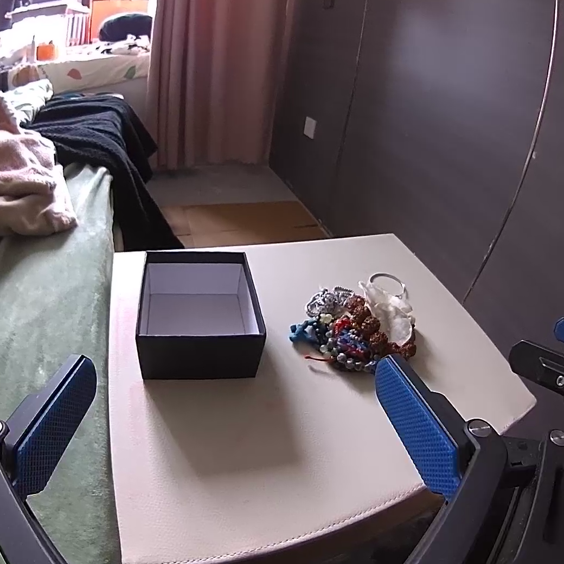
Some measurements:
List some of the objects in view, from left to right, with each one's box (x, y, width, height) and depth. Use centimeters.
1. black blanket: [28, 95, 155, 155], 80.7 cm
2. black open box: [136, 251, 130, 128], 33.7 cm

